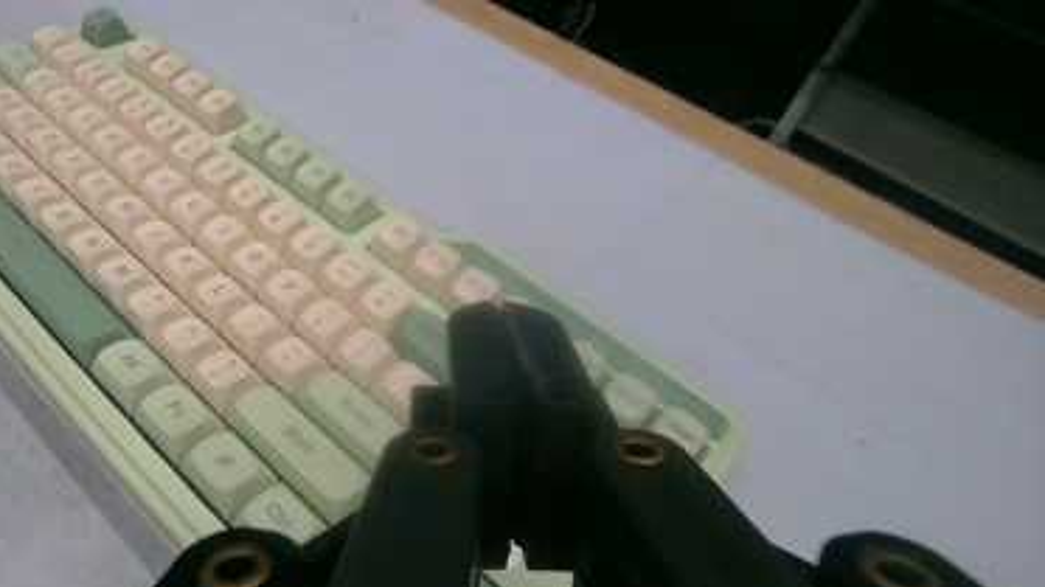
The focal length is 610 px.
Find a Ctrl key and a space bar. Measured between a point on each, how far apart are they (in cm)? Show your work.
Ctrl key: at (273, 512), depth: about 16.3 cm
Space bar: at (71, 310), depth: about 19.6 cm
Gap across the image: about 9.3 cm
Depth gap = 19.6 - 16.3 = 3.3 cm
Straight-line distance = sqrt(gap across the image^2 + depth gap^2) = sqrt(9.3^2 + 3.3^2) = 9.9 cm
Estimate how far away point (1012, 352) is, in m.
0.312
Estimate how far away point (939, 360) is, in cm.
29.8
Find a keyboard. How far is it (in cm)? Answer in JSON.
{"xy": [206, 287], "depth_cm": 20.8}
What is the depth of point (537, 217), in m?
0.317
